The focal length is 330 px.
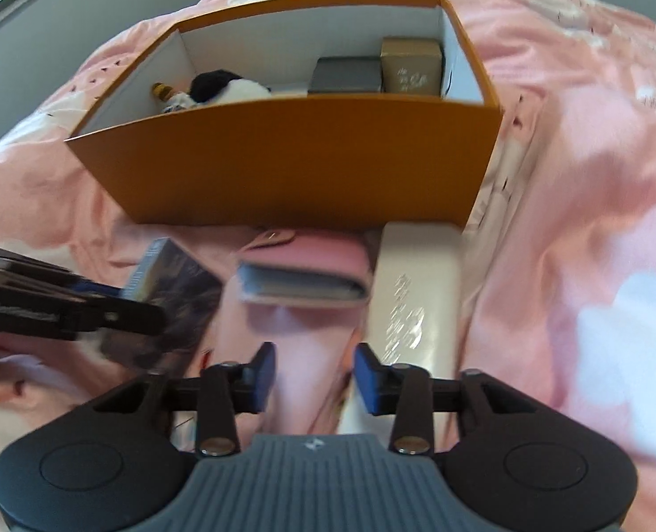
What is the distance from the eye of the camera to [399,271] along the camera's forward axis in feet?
0.676

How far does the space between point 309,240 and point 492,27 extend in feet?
1.237

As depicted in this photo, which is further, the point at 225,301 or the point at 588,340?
the point at 225,301

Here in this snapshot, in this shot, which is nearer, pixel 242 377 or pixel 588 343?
pixel 242 377

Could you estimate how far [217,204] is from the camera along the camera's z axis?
0.240m

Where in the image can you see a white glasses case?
(414,301)

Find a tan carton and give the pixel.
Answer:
(412,66)

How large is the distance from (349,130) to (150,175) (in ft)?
0.490

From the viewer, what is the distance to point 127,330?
0.494 ft

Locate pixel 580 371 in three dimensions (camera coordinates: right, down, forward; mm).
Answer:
(142, 58, 138)

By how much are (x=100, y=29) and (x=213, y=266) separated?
1.472 meters

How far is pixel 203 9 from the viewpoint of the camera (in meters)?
0.430

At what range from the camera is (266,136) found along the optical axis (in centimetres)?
17.5

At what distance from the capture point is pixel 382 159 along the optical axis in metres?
0.181

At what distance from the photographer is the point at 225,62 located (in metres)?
0.324

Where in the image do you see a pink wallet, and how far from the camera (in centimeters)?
[308,266], 16.9 centimeters

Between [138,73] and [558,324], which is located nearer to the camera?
[558,324]

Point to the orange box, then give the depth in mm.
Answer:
[277,159], 192 mm

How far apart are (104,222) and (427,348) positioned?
29.8cm

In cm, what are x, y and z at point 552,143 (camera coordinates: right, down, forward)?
(14.5, -7.9, 16.7)

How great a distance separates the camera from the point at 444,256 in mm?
208

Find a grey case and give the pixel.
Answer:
(348,75)
